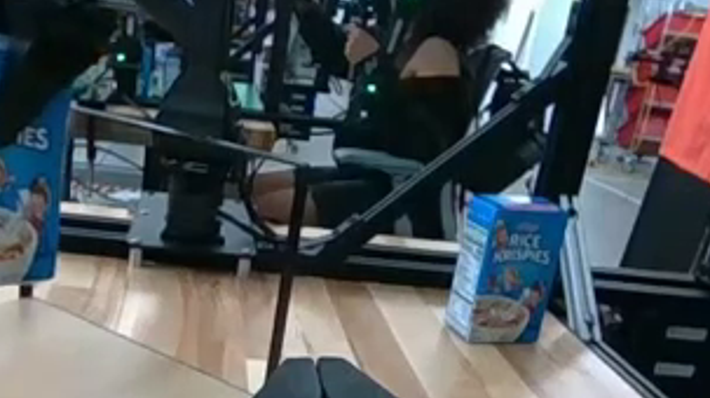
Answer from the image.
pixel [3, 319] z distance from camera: 455 mm.
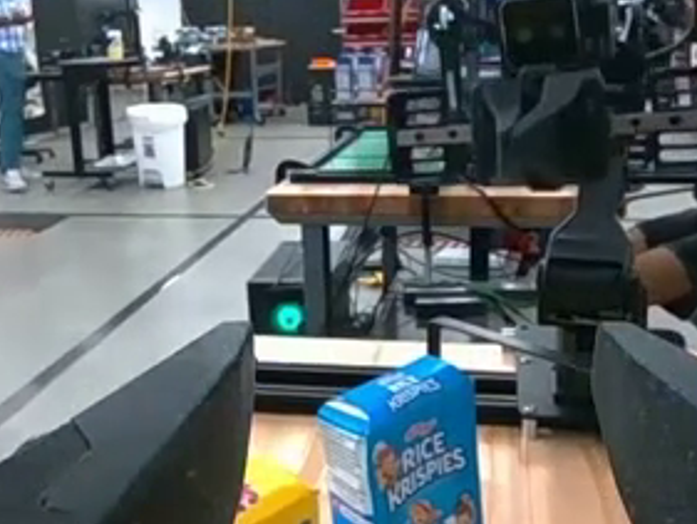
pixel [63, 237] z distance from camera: 4798 mm.
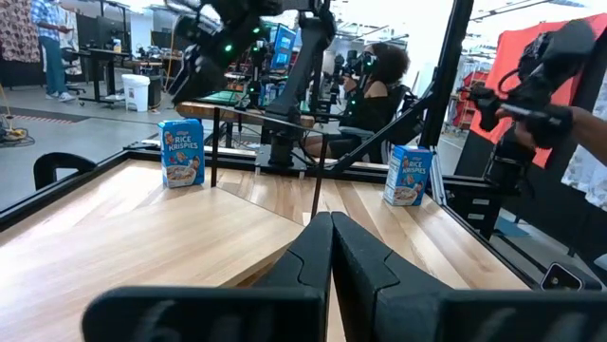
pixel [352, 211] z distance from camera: 603 mm.
